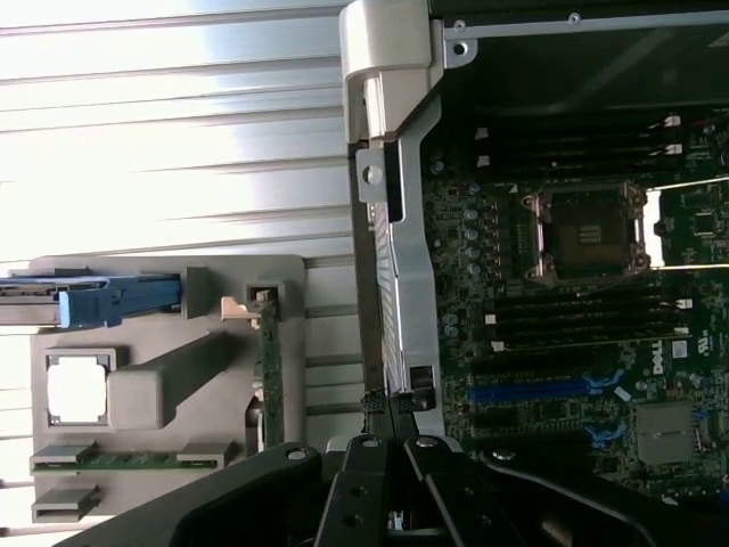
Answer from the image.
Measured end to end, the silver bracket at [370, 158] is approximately 1 inch.
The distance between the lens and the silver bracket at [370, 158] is 8 inches.
